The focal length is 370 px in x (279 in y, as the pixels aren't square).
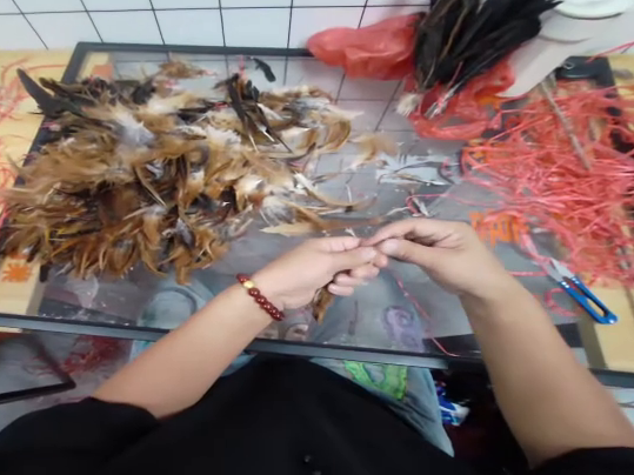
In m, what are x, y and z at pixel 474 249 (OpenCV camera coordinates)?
(0.127, 0.017, 0.349)

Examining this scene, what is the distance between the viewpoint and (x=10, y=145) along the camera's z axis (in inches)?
18.38

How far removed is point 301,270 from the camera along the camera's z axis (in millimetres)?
309

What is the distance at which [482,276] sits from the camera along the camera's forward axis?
0.344 meters

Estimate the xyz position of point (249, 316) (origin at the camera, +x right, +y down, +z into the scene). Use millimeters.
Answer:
(-59, 93, 313)

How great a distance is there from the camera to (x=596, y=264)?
19.91 inches

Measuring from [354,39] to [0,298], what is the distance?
2.113 feet

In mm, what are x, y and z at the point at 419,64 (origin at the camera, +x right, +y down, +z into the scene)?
(118, -281, 531)

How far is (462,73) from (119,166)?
439mm

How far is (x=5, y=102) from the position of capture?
19.80 inches

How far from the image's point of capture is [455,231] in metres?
0.345

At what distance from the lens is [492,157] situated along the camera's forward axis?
22.02 inches

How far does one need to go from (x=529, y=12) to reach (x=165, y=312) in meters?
0.647

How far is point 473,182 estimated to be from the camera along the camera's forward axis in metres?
0.538

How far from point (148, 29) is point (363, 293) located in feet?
2.049

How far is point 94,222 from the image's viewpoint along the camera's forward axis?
0.380 meters

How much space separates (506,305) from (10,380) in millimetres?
1455
